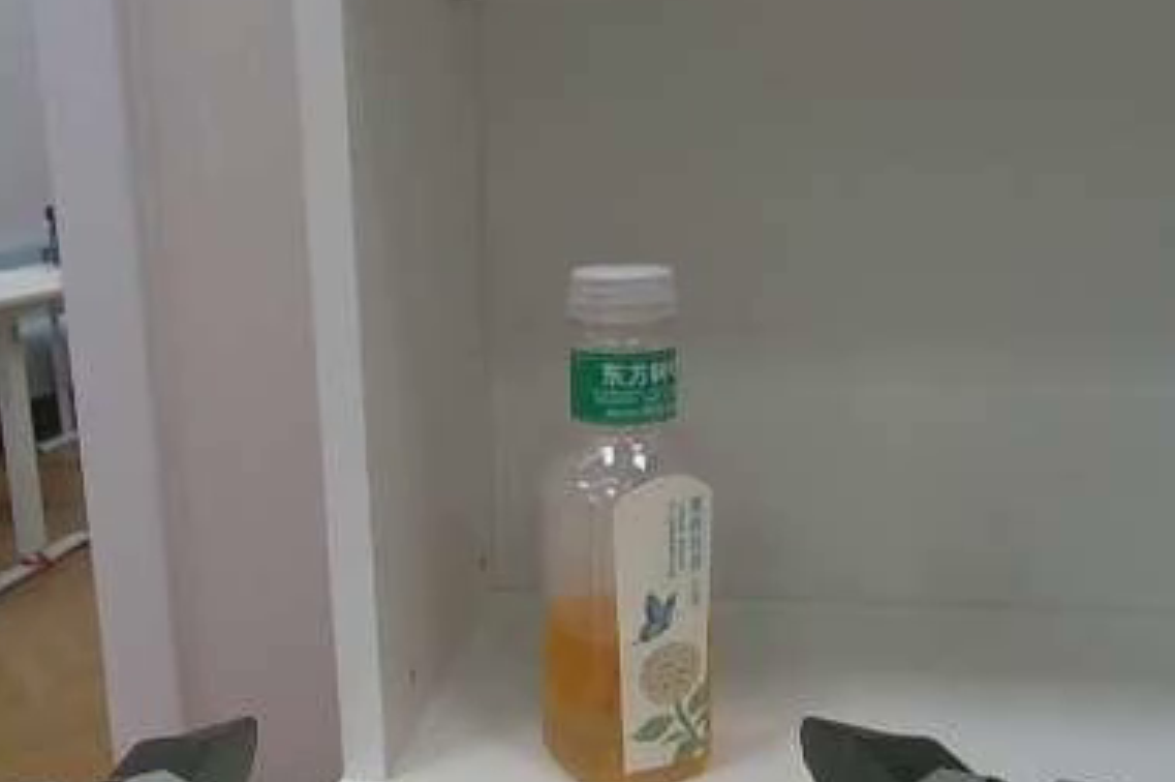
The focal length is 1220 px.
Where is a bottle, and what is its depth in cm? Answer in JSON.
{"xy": [627, 525], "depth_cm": 45.1}
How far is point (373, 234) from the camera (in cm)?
46.5
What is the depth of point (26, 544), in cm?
306.6
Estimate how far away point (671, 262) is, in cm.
65.7
